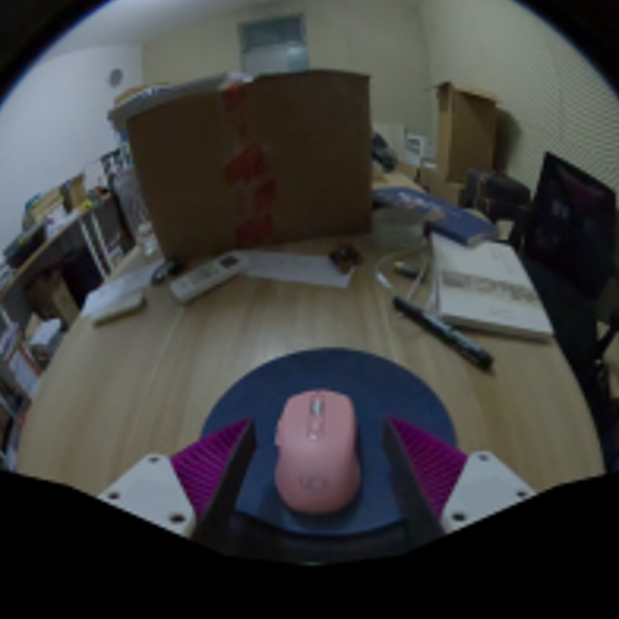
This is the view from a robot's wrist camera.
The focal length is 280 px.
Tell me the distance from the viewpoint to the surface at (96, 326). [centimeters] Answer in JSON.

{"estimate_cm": 37.5}

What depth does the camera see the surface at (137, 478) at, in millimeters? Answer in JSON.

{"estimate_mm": 75}

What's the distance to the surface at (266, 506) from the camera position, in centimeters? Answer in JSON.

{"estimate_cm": 17.0}

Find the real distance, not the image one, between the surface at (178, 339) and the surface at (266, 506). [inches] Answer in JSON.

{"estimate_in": 9.5}

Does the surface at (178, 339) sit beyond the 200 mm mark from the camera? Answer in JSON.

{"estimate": true}

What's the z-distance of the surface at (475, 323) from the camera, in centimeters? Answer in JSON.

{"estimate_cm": 28.8}

